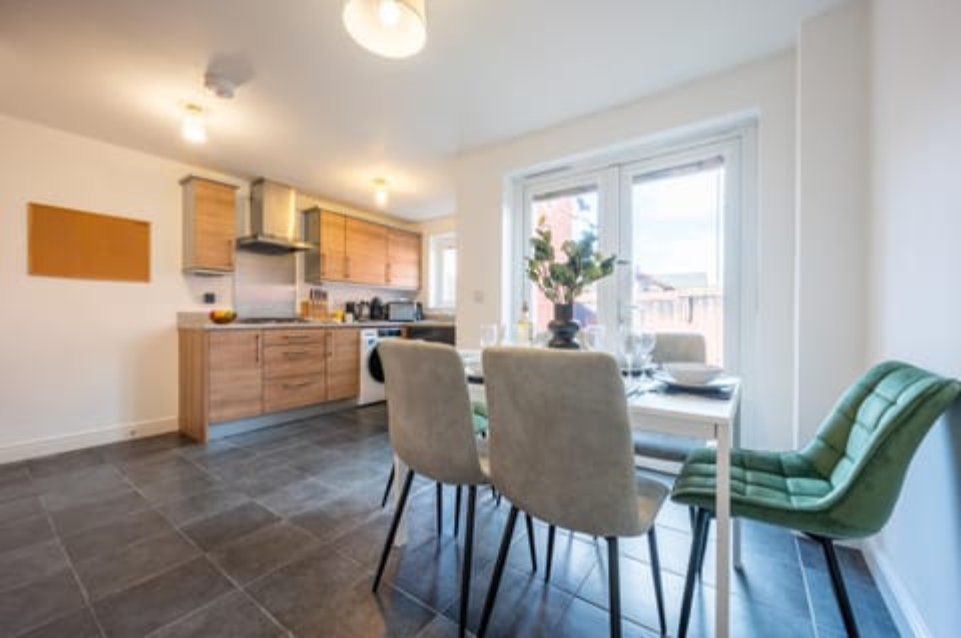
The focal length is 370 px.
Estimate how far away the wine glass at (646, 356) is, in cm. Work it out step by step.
Edges: (647, 330), (645, 376)
Actual span ≈ 17.4 cm
Span in the image = sqrt((647 - 645)^2 + (376 - 330)^2) = 46 px
Depth = focal length * actual span / span in the image = 370 * 17.4 / 46 = 140.0 cm
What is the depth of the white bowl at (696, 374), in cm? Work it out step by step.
Edges: (663, 371), (722, 371)
Actual span ≈ 20.4 cm
Span in the image = 722 - 663 = 59 px
Depth = focal length * actual span / span in the image = 370 * 20.4 / 59 = 127.9 cm
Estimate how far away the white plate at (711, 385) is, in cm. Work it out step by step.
Edges: (655, 377), (739, 380)
Actual span ≈ 29.8 cm
Span in the image = sqrt((739 - 655)^2 + (380 - 377)^2) = 84 px
Depth = focal length * actual span / span in the image = 370 * 29.8 / 84 = 131.3 cm
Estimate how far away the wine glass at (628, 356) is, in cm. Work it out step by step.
Edges: (624, 327), (631, 393)
Actual span ≈ 25.8 cm
Span in the image = sqrt((631 - 624)^2 + (393 - 327)^2) = 66 px
Depth = focal length * actual span / span in the image = 370 * 25.8 / 66 = 144.6 cm
